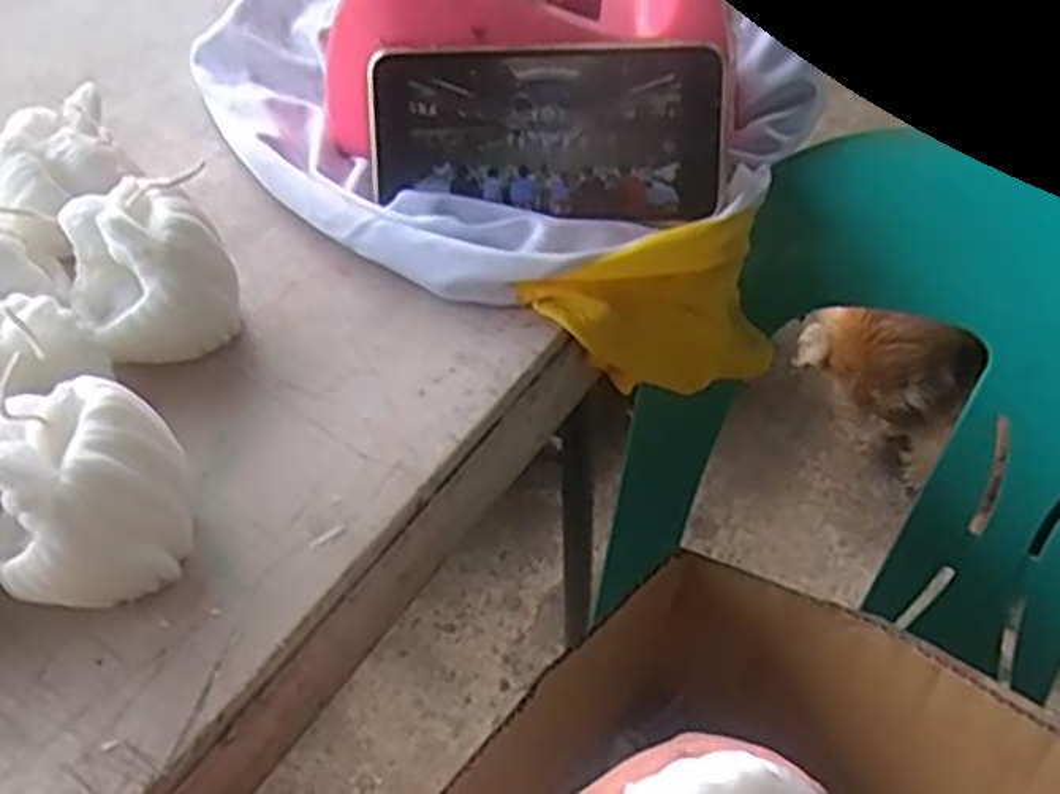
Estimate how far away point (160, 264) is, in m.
0.37
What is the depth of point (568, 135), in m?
0.45
